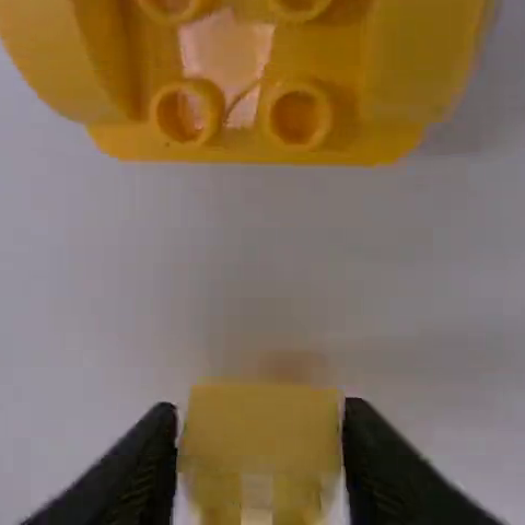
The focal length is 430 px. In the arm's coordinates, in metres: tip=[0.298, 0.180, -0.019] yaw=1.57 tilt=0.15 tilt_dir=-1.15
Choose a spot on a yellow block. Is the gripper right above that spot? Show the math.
Yellow block: pixel (260, 443)
Where the gripper would land: (262, 424)
Offset right in the image ≈ 0.001 m
Offset up in the image ≈ 0.004 m
Image right, in the arm's axes = (cos(yaw), sin(yaw)) = (cos(1.57), sin(1.57)) = (0.001, 1.000)
Image up, in the arm's axes = (-sin(yaw), cos(yaw)) = (-1.000, 0.001)
Move = offset right × image right + offset up × image up = 0.001 × (0.001, 1.000) + 0.004 × (-1.000, 0.001) = (-0.004, 0.001) m
Target = tip + move = (0.298, 0.180) + (-0.004, 0.001) = (0.294, 0.181) m
Length of the move = √((-0.004)² + 0.001²) = 0.004 m
Lined up (within 0.02 m)? 0.004 < 0.02, so yes
